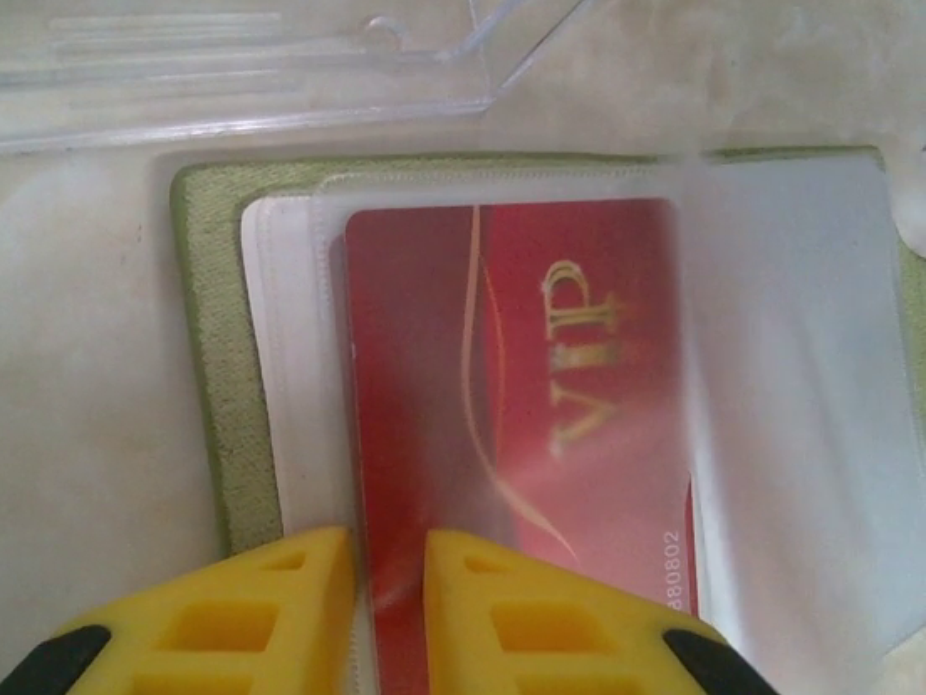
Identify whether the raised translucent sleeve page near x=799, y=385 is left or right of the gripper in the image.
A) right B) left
A

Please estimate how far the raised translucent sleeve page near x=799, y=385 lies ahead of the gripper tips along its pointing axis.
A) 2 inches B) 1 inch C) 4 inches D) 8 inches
A

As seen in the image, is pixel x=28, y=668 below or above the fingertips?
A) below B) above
A

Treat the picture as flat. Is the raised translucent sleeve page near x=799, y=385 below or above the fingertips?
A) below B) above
B

